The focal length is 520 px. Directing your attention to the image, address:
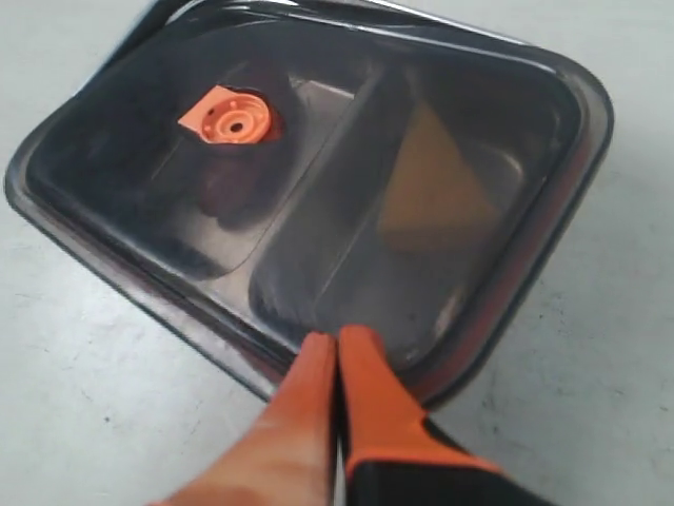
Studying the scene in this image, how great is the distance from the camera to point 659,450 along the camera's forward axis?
190mm

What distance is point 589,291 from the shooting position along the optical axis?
8.61 inches

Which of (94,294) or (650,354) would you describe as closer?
(650,354)

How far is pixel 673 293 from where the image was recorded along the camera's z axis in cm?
21.0

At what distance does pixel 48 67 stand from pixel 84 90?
0.517 ft

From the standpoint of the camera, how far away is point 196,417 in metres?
0.24

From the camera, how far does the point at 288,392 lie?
3.52 inches

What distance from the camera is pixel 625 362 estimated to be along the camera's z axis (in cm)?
20.5

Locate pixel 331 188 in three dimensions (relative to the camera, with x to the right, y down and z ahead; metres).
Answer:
(-0.002, -0.019, 0.228)

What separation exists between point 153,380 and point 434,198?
0.527 feet

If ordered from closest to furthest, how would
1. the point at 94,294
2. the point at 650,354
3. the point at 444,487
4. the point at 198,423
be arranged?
the point at 444,487 → the point at 650,354 → the point at 198,423 → the point at 94,294

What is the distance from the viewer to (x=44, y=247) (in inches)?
12.09

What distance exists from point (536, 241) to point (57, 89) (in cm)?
34.1

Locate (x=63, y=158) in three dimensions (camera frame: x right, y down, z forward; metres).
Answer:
(-0.122, -0.032, 0.234)

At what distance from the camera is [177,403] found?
0.25m

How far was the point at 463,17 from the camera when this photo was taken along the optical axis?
293 millimetres

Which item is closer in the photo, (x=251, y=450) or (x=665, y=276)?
(x=251, y=450)

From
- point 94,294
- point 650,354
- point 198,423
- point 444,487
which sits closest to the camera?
point 444,487

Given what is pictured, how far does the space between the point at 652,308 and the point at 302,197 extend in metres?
0.15

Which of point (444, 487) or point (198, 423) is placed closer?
point (444, 487)

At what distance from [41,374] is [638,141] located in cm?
31.5

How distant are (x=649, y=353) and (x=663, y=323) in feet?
0.05

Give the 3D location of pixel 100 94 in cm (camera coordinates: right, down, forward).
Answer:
(-11.2, -6.5, 24.9)
